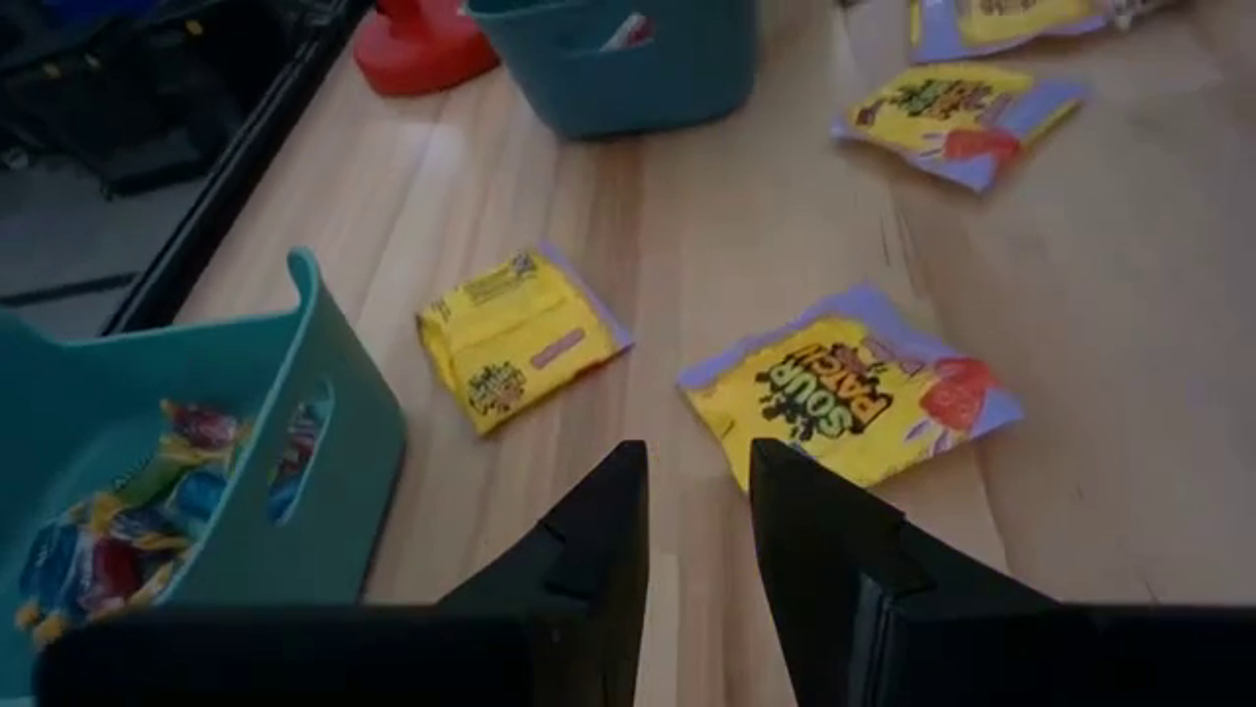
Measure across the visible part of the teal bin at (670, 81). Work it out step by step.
True size ≈ 12.2 cm
Opposite edges: (509, 68), (754, 68)
Size in the image = 754 - 509 = 245 px
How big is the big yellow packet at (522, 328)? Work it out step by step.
True size ≈ 7.2 cm
Opposite edges: (440, 378), (588, 289)
Size in the image = sqrt((588 - 440)^2 + (378 - 289)^2) = 173 px
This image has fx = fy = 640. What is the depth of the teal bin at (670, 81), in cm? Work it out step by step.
Depth = focal length * true size / size in the image = 640 * 12.2 / 245 = 31.9 cm
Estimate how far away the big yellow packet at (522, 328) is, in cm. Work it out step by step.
Depth = focal length * true size / size in the image = 640 * 7.2 / 173 = 26.6 cm
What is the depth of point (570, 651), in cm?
4.6
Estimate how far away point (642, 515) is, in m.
0.09
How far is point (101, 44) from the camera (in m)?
2.05
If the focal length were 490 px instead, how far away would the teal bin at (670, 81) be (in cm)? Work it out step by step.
Depth = focal length * true size / size in the image = 490 * 12.2 / 245 = 24.4 cm
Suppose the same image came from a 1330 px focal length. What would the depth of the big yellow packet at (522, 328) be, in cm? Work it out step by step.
Depth = focal length * true size / size in the image = 1330 * 7.2 / 173 = 55.4 cm
